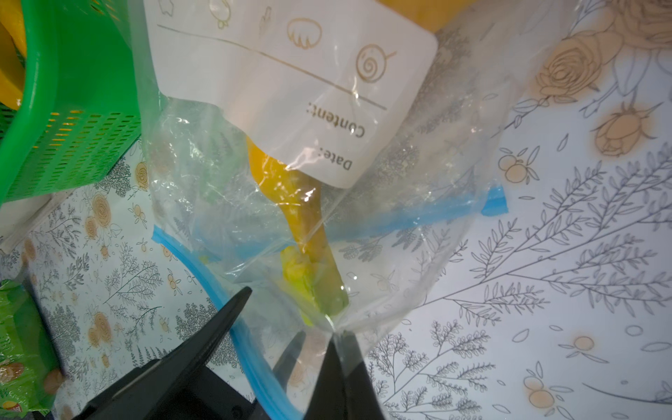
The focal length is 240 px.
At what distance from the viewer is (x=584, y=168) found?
0.123 m

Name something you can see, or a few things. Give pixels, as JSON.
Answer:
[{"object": "green stem", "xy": [309, 283]}]

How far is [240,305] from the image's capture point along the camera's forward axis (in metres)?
0.140

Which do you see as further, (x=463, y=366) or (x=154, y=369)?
(x=463, y=366)

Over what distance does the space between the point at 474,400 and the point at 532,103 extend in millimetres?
180

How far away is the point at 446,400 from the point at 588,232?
0.447 feet

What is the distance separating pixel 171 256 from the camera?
26.6 centimetres

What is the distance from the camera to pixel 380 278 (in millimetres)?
172

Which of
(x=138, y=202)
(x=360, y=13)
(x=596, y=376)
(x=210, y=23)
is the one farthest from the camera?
(x=138, y=202)

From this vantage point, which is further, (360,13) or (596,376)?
(596,376)

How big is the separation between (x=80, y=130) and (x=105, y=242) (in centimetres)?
19.2

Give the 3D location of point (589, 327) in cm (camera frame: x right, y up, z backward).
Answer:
(14.1, -6.0, -13.2)

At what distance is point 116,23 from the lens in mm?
169

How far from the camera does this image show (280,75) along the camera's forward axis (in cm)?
8.8

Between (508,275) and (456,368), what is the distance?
2.79 inches

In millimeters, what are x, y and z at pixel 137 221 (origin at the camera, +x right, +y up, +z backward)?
(-242, -10, -281)

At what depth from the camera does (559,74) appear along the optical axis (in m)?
0.122

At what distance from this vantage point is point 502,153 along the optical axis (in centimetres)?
13.5
